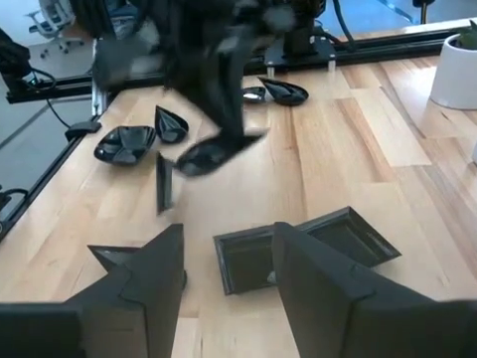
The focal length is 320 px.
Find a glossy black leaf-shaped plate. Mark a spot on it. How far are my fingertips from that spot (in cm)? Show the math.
Where the fingertips would meet: at (232, 236), depth ≈ 10.9 cm
Glossy black leaf-shaped plate: at (125, 144), depth ≈ 44.8 cm
Ahead = object depth - fingertip depth = 44.8 - 10.9 = 33.9 cm
Right of the fingertips ≈ -11.6 cm
Down from the fingertips ≈ -6.9 cm
Distance = √(ahead² + right² + down²) = √(33.9² + (-11.6)² + (-6.9)²) = 36.5 cm
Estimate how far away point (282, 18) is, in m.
0.274
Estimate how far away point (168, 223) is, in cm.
34.2
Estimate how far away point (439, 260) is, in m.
0.254
